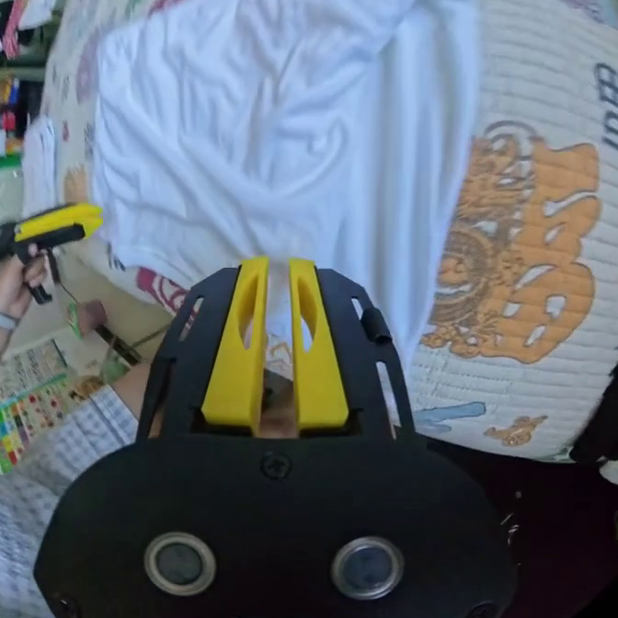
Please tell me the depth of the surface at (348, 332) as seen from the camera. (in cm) about 8.5 centimetres
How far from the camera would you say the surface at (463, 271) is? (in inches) about 6.4 inches
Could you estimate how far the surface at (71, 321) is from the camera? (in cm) about 148.0 centimetres
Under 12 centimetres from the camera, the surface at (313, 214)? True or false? false
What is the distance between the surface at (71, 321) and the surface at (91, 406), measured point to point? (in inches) about 74.5 inches
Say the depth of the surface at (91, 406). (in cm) about 30.2 centimetres
